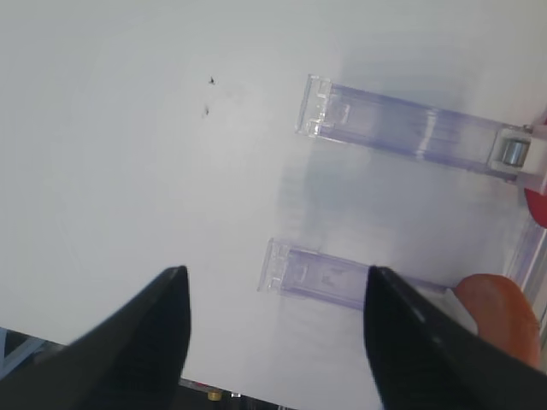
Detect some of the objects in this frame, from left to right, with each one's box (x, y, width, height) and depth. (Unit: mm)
- clear plastic container: [259, 239, 188, 70]; 300 mm
- clear plastic container: [297, 76, 250, 118]; 276 mm
- orange plastic object: [455, 274, 85, 94]; 217 mm

